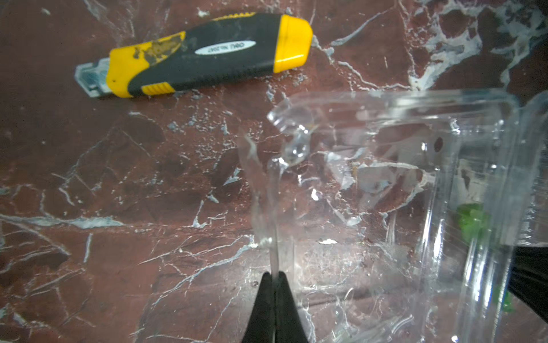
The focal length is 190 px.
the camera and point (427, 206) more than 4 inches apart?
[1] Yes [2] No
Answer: [1] Yes
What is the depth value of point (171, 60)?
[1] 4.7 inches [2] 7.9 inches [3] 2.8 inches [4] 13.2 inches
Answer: [1] 4.7 inches
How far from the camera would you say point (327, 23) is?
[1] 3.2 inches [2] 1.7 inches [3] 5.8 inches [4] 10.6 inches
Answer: [3] 5.8 inches
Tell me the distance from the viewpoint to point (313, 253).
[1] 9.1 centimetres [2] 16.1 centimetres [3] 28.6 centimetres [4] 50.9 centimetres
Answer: [2] 16.1 centimetres
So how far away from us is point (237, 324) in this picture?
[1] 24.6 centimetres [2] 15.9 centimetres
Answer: [2] 15.9 centimetres
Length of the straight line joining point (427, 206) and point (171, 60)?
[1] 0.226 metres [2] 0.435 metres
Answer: [1] 0.226 metres
